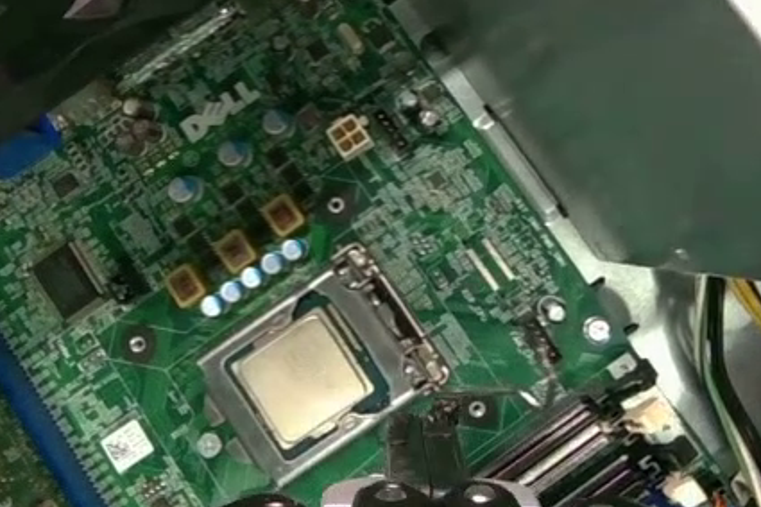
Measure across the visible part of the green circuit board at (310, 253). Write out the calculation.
Physical size: about 15.9 cm
Edges: (62, 431), (479, 133)
Size in pixels = sqrt((479 - 62)^2 + (431 - 133)^2) = 513 px
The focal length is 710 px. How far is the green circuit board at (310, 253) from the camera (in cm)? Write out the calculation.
Depth = focal length * physical size / size in pixels = 710 * 15.9 / 513 = 22.0 cm
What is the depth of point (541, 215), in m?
0.226
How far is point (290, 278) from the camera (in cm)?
22.0
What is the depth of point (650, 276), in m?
0.226
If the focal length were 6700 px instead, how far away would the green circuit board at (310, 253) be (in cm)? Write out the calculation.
Depth = focal length * physical size / size in pixels = 6700 * 15.9 / 513 = 207.7 cm
